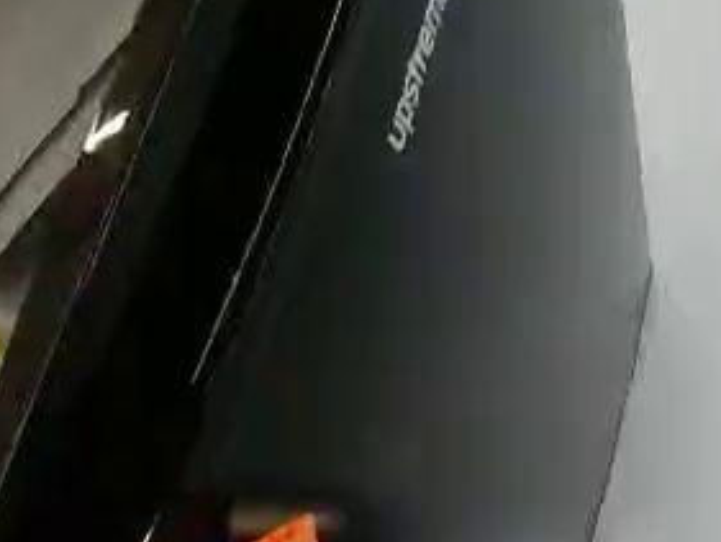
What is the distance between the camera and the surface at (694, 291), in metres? around 0.840 m
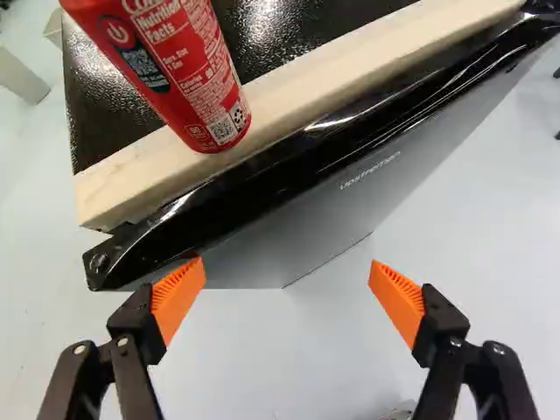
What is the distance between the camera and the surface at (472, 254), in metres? around 0.841 m
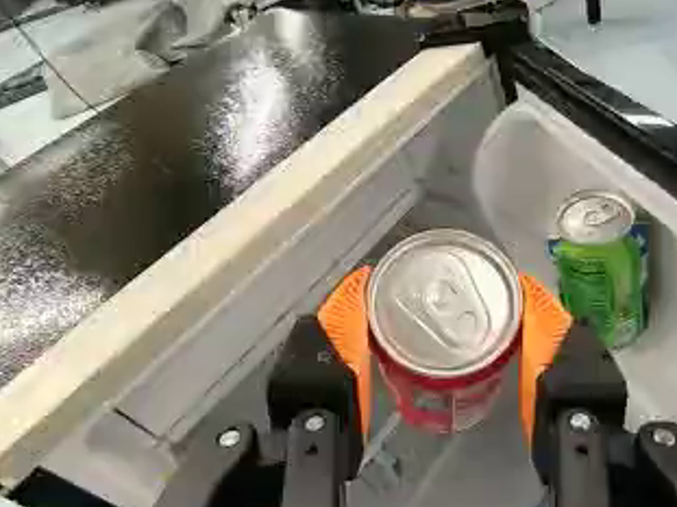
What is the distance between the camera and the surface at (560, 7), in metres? around 2.112 m
